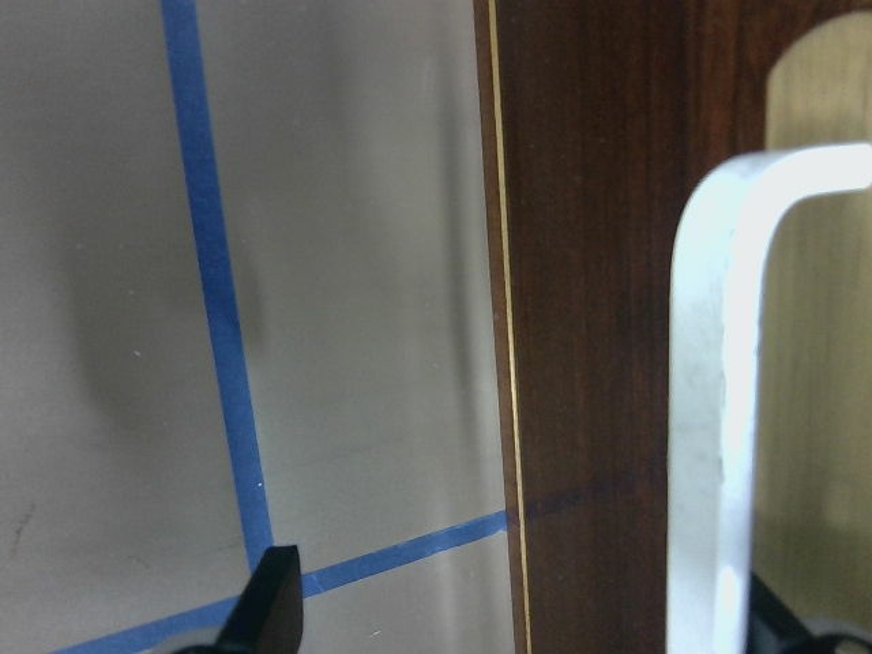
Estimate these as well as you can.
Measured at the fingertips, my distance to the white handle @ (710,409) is 7.0 centimetres.
